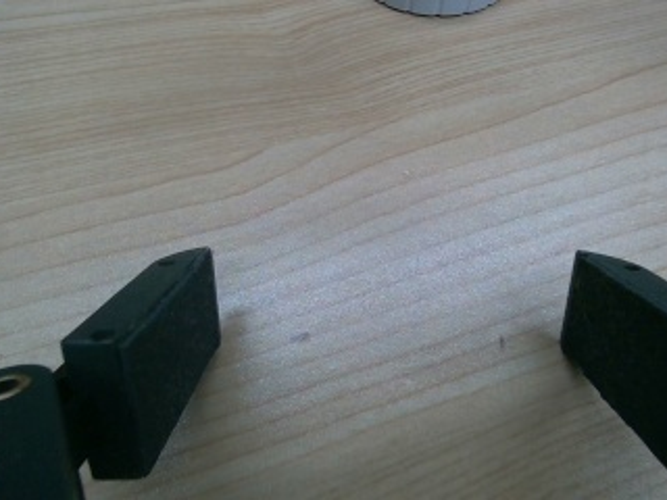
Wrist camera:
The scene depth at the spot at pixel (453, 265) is 0.115 m.
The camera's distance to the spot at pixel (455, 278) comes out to 0.114 m.
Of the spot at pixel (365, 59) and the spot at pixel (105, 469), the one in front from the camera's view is the spot at pixel (105, 469).
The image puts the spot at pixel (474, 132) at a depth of 0.135 m.
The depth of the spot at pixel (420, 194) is 0.125 m.
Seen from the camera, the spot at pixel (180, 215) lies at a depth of 0.123 m.
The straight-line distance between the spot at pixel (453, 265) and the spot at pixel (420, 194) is 0.023 m.
